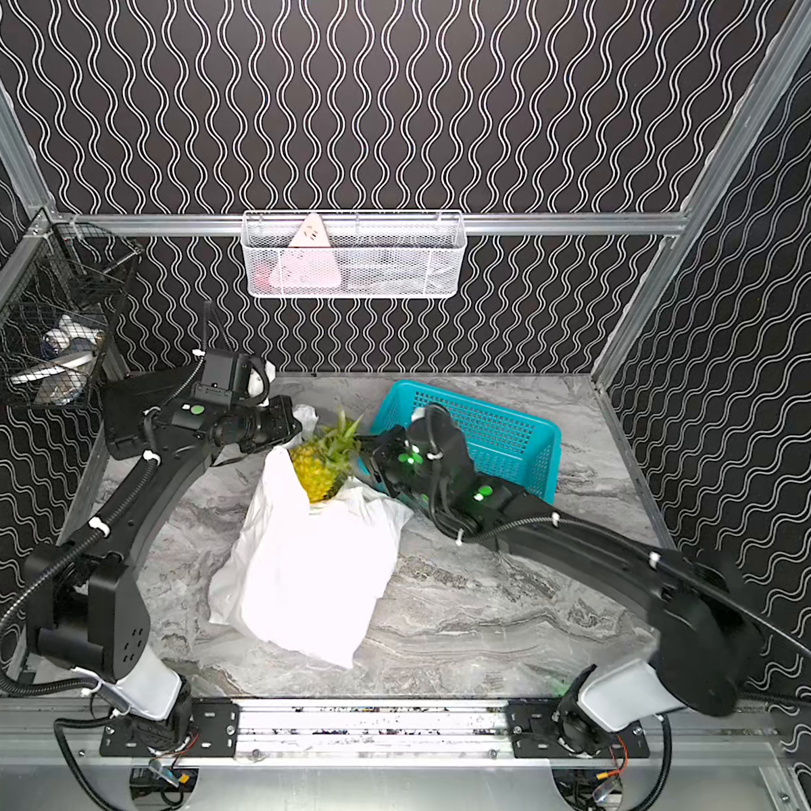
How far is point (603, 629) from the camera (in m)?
0.857
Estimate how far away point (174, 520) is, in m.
0.985
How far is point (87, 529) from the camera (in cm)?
47.3
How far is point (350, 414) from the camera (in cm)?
117.3
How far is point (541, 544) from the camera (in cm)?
53.9
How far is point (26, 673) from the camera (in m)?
0.834
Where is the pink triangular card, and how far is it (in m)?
(308, 259), 0.912 m
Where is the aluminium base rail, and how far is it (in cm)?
(295, 730), 77.3 cm
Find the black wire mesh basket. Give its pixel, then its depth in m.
(46, 340), 0.858 m
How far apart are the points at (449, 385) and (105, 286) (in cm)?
77.1
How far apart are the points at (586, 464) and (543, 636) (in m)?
0.398
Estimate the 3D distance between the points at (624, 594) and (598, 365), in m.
0.899
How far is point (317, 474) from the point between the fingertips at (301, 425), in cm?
9.2
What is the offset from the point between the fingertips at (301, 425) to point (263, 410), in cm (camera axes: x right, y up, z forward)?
-4.9, 2.1, -10.9
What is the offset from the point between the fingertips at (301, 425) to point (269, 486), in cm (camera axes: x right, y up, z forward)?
-4.4, -9.3, -8.1
